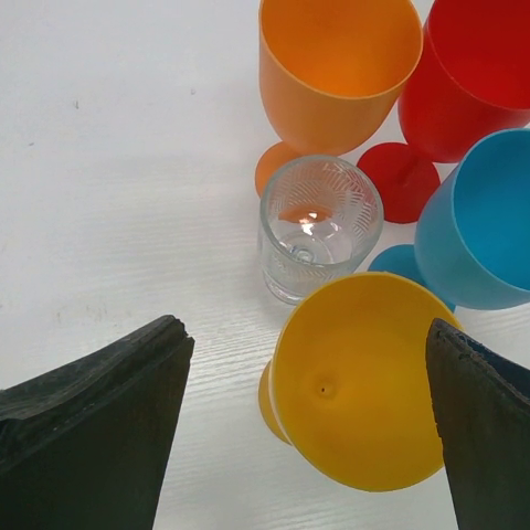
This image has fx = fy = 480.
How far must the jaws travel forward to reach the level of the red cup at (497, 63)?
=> 0.192 meters.
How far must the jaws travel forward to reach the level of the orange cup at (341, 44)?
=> 0.203 meters.
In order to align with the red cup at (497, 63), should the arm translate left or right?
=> Right.
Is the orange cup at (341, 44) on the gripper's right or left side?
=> Right.
